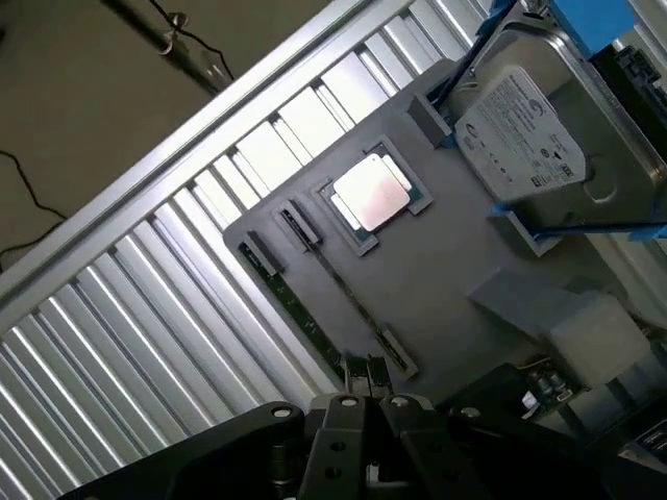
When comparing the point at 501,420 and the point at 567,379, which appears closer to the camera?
the point at 501,420

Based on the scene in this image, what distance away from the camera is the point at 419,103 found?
253mm

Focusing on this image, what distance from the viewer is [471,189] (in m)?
0.287

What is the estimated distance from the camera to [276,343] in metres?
0.307

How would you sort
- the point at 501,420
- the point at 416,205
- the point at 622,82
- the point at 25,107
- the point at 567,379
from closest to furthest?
the point at 501,420 < the point at 622,82 < the point at 567,379 < the point at 416,205 < the point at 25,107

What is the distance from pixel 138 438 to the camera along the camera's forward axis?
1.043 ft

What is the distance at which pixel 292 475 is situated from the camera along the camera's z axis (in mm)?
99

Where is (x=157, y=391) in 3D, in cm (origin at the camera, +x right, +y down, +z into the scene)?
(-13.5, 10.6, 31.5)

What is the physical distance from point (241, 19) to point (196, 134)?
0.928 metres

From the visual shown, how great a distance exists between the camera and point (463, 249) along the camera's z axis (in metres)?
0.289

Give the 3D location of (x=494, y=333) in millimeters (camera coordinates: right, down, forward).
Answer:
(115, 56, 290)

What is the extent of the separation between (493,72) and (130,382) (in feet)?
1.052

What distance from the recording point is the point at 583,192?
184mm

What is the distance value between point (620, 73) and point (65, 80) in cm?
139.4

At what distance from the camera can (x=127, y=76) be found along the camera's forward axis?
1.130 meters

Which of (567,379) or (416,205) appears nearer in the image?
(567,379)

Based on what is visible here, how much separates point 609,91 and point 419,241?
16.2 centimetres

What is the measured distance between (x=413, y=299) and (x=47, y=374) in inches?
11.44

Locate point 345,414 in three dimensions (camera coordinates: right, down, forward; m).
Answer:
(0.003, 0.041, 0.104)

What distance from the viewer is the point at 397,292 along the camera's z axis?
293 mm

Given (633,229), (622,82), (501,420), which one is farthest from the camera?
(633,229)

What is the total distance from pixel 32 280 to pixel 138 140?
0.929 metres

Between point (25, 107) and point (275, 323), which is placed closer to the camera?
point (275, 323)
